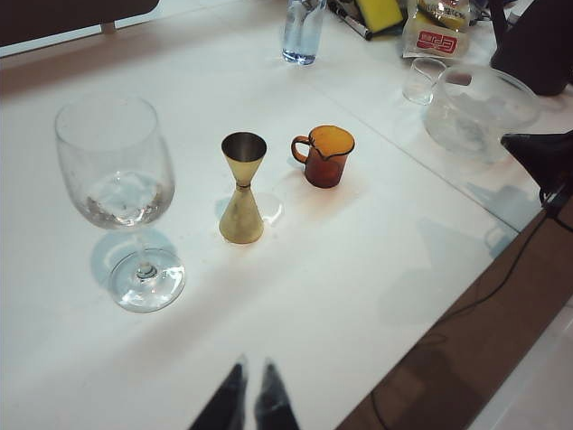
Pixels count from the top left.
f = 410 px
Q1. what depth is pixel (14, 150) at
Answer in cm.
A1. About 52.1cm.

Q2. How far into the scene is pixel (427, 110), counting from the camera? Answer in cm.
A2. About 66.3cm.

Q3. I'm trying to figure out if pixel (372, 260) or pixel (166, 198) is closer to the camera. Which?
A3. Pixel (166, 198).

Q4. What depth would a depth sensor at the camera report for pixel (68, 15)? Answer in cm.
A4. About 64.5cm.

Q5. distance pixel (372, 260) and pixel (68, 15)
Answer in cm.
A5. About 59.4cm.

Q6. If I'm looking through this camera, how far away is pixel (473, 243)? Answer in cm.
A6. About 50.9cm.

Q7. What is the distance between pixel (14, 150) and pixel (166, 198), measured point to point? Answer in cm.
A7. About 32.7cm.

